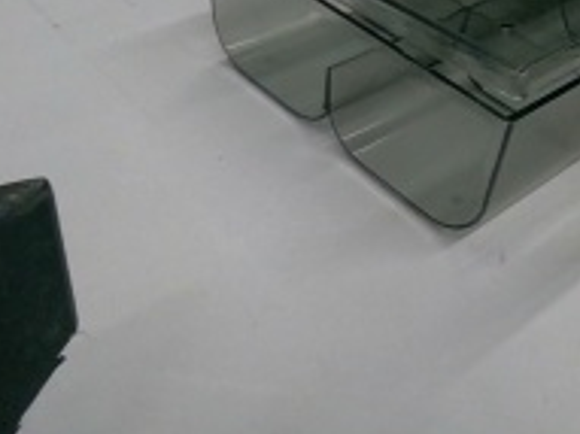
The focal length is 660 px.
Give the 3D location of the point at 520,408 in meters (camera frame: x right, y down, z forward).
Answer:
(0.053, 0.044, 0.145)

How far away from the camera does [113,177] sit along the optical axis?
7.70 inches

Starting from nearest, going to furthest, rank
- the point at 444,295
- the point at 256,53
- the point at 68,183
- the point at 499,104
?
the point at 499,104, the point at 444,295, the point at 68,183, the point at 256,53

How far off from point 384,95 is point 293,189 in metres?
0.04

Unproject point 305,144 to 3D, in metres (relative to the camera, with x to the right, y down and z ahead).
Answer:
(0.005, -0.023, 0.208)

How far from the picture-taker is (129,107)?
0.22 metres

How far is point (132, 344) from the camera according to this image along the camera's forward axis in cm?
15.6

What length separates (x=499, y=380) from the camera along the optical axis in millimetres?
150

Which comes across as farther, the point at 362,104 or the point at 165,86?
the point at 165,86

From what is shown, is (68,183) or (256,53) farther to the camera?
(256,53)

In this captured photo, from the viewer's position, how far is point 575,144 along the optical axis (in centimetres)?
18.4

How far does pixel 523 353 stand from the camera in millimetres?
155

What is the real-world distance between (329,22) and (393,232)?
0.195 feet

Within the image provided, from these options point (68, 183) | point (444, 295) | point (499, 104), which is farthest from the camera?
point (68, 183)

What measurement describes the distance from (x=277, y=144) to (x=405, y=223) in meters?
0.05

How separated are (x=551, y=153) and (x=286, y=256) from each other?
7.7 centimetres

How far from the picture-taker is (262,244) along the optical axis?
0.18m

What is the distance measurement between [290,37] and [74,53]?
0.09 m

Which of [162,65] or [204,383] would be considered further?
[162,65]

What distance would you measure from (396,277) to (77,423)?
8.3cm

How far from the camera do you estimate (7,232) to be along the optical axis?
0.08 metres

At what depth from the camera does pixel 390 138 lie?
0.18 meters

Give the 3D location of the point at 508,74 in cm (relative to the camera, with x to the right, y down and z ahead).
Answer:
(4.8, -3.1, 14.1)
